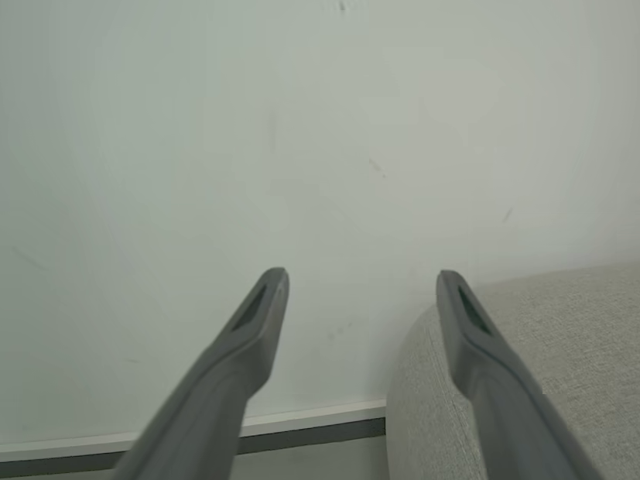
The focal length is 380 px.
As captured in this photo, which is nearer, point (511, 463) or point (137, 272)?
point (511, 463)

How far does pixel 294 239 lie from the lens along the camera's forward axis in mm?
464

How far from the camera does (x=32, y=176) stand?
1.437ft

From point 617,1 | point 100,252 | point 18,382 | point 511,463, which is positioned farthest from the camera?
point 18,382

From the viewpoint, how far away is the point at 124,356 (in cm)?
53.2

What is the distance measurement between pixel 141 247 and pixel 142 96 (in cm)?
17.0

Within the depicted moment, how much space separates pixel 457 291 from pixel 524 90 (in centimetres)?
39.2

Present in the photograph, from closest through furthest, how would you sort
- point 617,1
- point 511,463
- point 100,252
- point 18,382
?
1. point 511,463
2. point 617,1
3. point 100,252
4. point 18,382

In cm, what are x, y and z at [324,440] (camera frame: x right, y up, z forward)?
(0.5, -31.9, 58.5)

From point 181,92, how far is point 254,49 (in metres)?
0.086

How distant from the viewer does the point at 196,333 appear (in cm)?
51.7

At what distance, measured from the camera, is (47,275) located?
485 millimetres

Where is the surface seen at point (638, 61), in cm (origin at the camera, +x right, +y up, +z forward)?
(34.6, 19.8, 37.1)

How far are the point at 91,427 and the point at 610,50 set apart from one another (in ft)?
2.763

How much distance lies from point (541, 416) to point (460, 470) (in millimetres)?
187

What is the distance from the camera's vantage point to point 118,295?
0.495m

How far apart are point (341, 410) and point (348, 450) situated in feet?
0.226

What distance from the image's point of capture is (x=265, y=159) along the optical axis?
427 mm

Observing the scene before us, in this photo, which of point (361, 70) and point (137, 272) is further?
point (137, 272)

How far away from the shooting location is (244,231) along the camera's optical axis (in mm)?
461

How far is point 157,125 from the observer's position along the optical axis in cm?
41.6

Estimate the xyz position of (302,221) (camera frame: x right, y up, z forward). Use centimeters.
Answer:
(-2.2, 2.2, 45.4)

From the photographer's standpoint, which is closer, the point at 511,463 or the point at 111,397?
the point at 511,463
